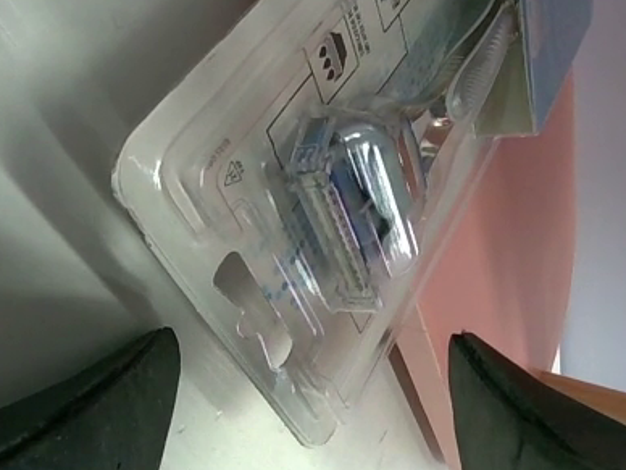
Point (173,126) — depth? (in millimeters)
~112 millimeters
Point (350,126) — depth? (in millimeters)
~137 millimeters
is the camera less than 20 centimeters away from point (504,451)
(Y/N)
Y
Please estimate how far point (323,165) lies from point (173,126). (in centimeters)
~3.4 centimeters
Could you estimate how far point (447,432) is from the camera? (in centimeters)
~28.4 centimeters
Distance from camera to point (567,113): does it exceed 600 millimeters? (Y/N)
N
